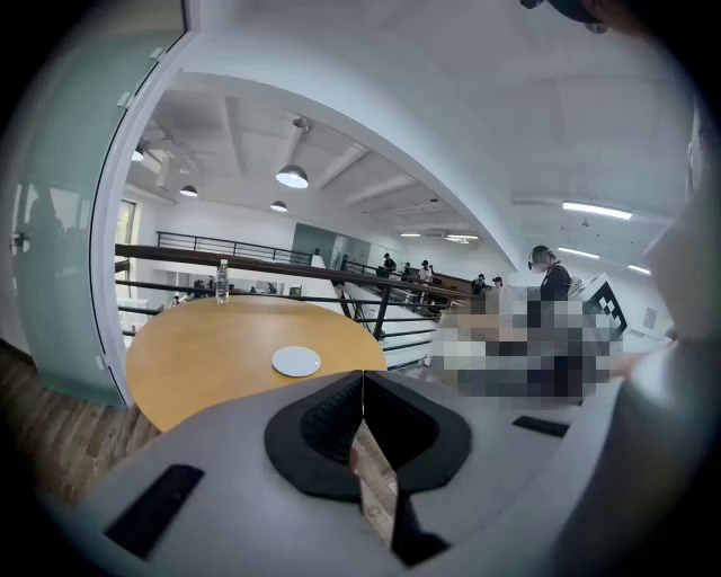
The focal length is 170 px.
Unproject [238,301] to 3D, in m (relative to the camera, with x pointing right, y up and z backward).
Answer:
(-0.710, -0.085, -0.861)

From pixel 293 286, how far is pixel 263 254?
6.316 feet

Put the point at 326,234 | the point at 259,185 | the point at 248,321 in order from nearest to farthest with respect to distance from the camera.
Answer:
the point at 248,321, the point at 259,185, the point at 326,234

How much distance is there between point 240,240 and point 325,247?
3.48 m

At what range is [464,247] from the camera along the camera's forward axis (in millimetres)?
5831

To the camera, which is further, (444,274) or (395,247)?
(395,247)

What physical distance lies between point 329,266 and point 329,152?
4.59 meters

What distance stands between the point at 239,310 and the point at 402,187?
5369 millimetres

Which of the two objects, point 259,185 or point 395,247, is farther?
point 395,247

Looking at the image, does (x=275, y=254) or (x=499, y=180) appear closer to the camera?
(x=499, y=180)

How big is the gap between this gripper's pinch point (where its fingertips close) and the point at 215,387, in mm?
460

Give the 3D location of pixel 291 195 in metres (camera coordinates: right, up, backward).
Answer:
(-2.771, 3.646, -6.033)

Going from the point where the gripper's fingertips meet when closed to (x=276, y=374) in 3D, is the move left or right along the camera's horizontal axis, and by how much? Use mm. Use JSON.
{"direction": "left", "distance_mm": 251}

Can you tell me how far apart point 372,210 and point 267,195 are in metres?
4.34

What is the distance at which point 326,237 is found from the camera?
23.700 feet

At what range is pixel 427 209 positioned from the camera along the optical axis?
5289mm

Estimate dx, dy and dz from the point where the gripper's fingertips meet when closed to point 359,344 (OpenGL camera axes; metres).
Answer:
(-0.012, -0.206, -0.633)

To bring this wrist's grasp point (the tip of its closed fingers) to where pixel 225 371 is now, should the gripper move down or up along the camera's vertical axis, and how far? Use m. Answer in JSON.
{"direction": "down", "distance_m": 0.181}

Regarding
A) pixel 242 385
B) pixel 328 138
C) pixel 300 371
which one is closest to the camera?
pixel 242 385

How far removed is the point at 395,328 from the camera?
2.63 metres

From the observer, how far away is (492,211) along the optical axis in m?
2.66

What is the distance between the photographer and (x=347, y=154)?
390.5 cm

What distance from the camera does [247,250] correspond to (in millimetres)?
5811

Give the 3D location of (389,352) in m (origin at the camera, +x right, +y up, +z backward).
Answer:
(0.339, -0.781, -1.937)

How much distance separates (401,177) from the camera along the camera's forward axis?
4.45 meters

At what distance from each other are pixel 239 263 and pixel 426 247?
6862 mm

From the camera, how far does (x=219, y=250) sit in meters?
5.28
